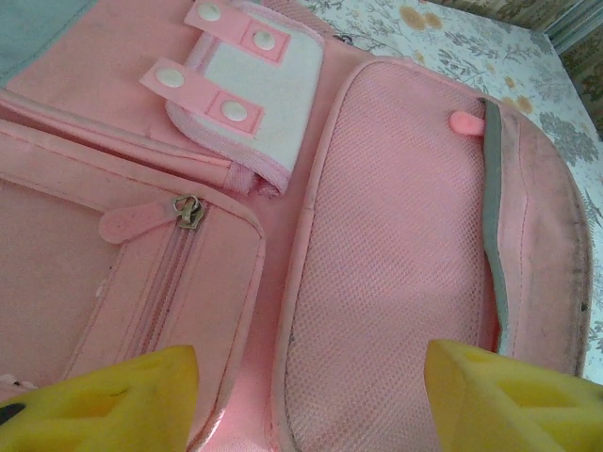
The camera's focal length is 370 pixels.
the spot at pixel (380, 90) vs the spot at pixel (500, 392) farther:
The spot at pixel (380, 90).
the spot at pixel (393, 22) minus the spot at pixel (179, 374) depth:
37 cm.
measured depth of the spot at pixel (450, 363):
8 cm.
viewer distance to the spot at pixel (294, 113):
19 cm.
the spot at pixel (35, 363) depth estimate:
12 cm.
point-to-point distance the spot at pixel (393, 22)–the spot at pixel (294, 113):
34 cm.
